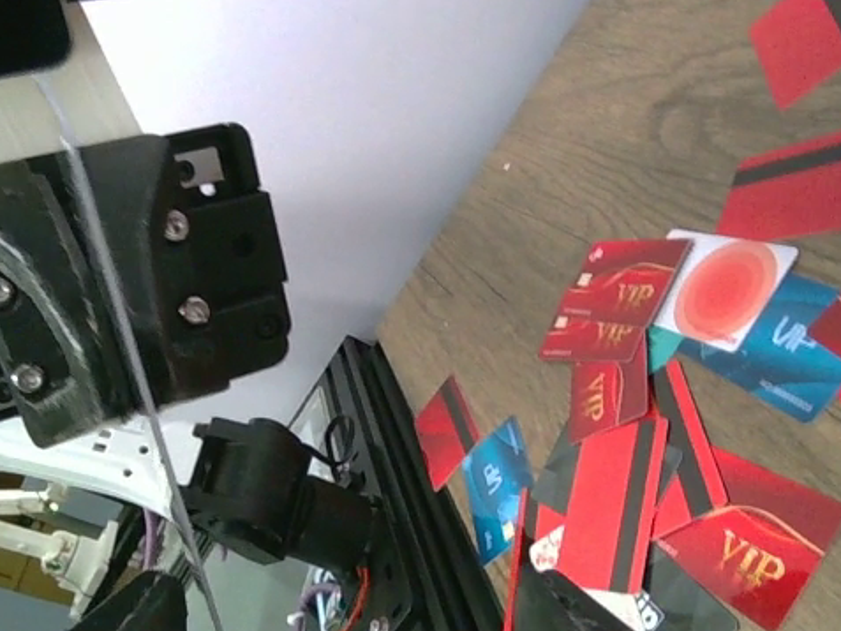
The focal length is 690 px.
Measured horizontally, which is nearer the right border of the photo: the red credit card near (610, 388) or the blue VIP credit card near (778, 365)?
The blue VIP credit card.
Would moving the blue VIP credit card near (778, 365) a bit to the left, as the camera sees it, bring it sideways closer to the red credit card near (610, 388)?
Yes.
